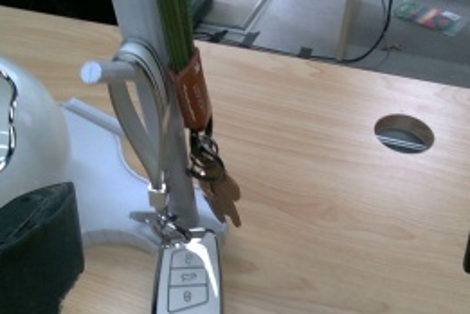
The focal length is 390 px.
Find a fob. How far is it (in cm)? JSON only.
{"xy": [186, 313], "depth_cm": 21.4}
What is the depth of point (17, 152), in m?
0.206
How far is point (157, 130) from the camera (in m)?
0.184
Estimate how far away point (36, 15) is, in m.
0.495
